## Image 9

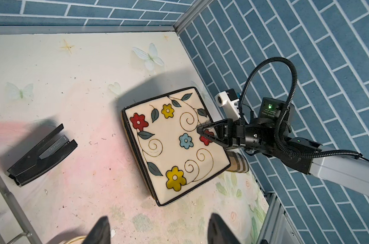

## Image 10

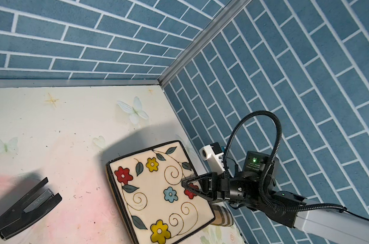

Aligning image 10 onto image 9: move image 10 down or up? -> up
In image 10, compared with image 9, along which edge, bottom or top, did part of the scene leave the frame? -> bottom
